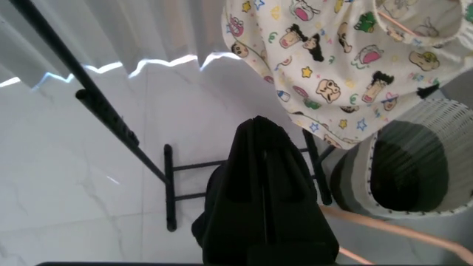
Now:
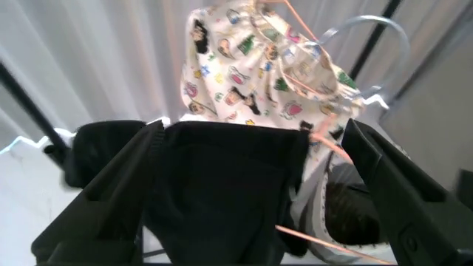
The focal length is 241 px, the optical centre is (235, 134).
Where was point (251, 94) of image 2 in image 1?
[316, 35]
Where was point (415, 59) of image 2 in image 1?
out of view
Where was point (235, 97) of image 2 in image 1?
[293, 37]
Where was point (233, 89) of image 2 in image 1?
[293, 27]
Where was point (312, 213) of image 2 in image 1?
[352, 171]
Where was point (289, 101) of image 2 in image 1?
[367, 46]
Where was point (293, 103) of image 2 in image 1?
[371, 49]
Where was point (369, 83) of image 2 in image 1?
hidden
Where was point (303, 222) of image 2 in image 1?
[337, 178]
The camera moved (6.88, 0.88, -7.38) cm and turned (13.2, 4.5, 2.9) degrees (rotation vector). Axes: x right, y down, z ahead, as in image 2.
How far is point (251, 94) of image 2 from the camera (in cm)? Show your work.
In image 1: (316, 35)
Lens distortion: small
With the camera's turn undone = (316, 35) rotated by (-13.2, -4.5, -2.9) degrees = (288, 94)
Parallax in x = 288 - 251 = 37 px
Pixels from centre = 288 - 235 = 53 px
Depth = (focal length * move right - pixels from centre * move ahead) / parallax = (241 * 6.88 - 53 * (-7.38)) / 37 = (1658.08 - (-391.14)) / 37 = 2049.22 / 37 = 55.4 cm
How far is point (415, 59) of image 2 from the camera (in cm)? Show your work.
In image 1: out of view, so can't triangulate
Depth by eye: about 134.8 cm
